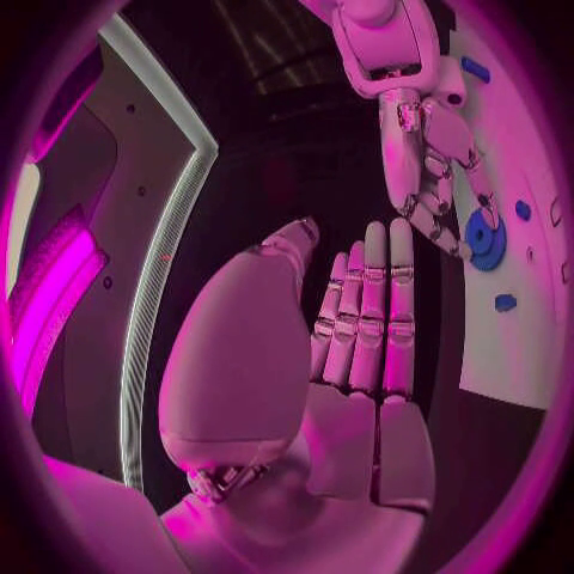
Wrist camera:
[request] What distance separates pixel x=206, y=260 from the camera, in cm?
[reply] The depth is 89.0 cm.
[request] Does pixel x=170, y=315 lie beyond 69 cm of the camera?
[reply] yes
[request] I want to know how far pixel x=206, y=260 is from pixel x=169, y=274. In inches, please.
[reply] About 17.0 in.
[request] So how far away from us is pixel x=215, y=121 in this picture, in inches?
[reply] I'd say 43.7 in.
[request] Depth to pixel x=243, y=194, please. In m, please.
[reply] It's 0.924 m away.
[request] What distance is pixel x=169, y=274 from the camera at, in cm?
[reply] It's about 102.3 cm away.
